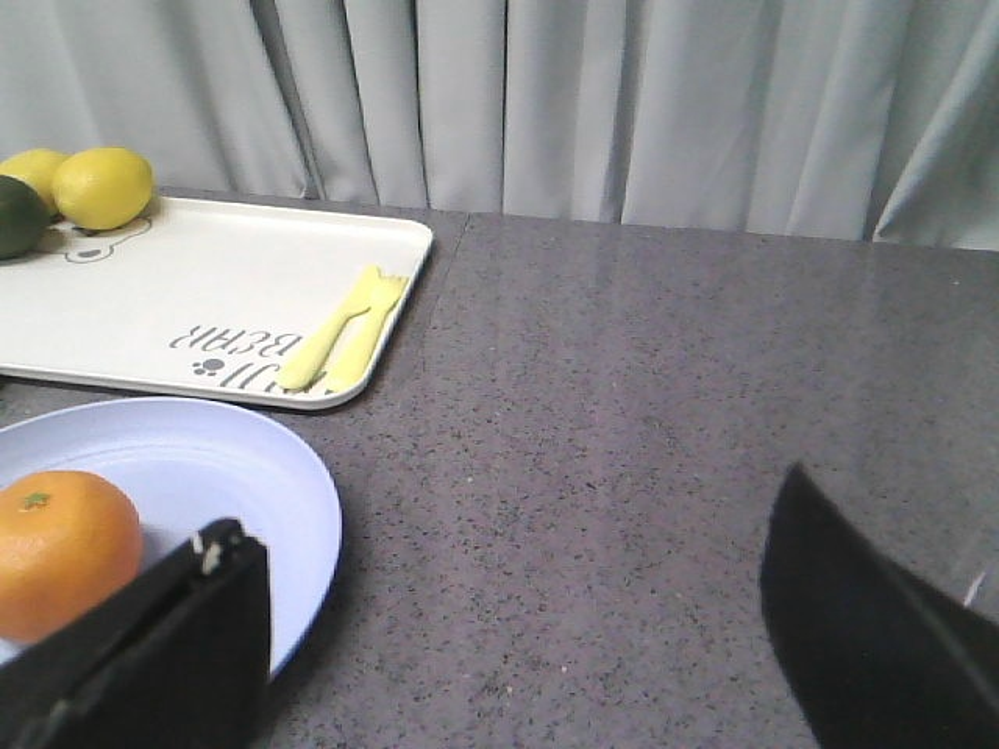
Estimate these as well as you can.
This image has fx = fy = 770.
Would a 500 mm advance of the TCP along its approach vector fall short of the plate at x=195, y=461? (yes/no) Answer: No.
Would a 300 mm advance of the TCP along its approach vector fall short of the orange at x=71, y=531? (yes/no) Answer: No.
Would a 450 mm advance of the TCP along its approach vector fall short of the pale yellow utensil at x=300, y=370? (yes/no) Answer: No.
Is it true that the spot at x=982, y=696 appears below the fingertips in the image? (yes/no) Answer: Yes.
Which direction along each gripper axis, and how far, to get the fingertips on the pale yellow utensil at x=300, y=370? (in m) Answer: left: 0.13; down: 0.11; forward: 0.36
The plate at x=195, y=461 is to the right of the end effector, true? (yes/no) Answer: No.
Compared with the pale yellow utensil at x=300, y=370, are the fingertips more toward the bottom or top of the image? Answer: Bottom.
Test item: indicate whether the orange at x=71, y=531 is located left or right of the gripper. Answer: left
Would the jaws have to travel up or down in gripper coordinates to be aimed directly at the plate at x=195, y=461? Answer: down
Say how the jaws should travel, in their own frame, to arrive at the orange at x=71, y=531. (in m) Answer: left: 0.18; down: 0.11; forward: 0.17
